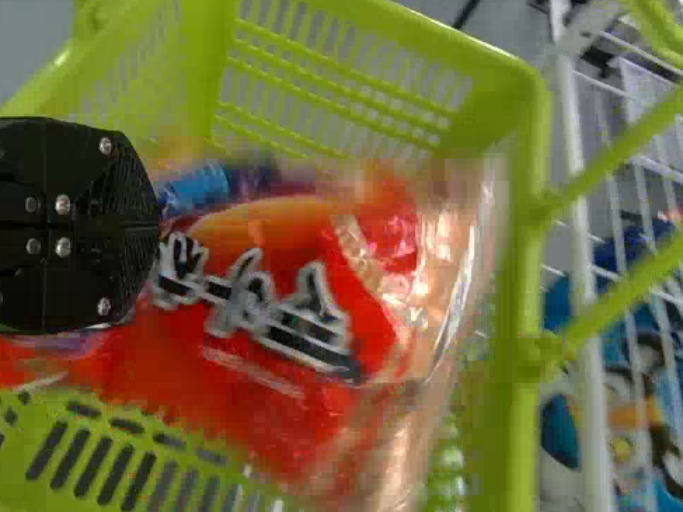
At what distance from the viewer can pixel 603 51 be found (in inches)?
86.24

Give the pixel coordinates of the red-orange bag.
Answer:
[268,338]

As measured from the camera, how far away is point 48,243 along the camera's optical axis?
0.13 metres

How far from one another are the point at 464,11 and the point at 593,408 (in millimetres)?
1724

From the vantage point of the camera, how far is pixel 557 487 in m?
0.42

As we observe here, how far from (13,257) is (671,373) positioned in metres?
0.41

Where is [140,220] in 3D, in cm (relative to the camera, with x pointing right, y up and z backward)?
(-5.9, 1.0, -16.2)

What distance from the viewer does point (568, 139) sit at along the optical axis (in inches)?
13.38

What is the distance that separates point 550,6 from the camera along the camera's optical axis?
2.27 m

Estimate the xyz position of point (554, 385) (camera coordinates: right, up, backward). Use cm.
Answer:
(17.2, -10.4, -45.0)

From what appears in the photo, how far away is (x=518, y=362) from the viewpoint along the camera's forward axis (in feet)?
0.75

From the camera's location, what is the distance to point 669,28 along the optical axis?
12.9 centimetres

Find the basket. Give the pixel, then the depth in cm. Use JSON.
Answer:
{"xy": [526, 212], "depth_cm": 27.4}

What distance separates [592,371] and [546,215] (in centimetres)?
7.6

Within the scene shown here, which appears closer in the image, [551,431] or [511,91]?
[511,91]

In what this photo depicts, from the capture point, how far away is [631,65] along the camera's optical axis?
211.0 cm

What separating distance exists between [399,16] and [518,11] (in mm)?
2108
